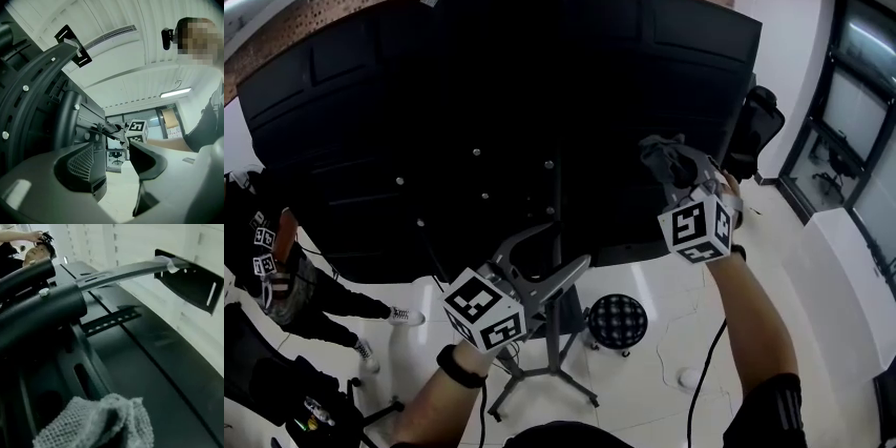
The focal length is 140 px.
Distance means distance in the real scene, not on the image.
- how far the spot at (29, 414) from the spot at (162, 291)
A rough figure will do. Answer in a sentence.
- The real-world distance between the spot at (29, 414) and the spot at (162, 291) is approximately 86 inches.
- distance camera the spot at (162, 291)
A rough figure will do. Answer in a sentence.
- The picture puts the spot at (162, 291) at a depth of 80 inches.
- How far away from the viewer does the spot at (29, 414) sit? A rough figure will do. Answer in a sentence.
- The range from the camera to the spot at (29, 414) is 5 inches.
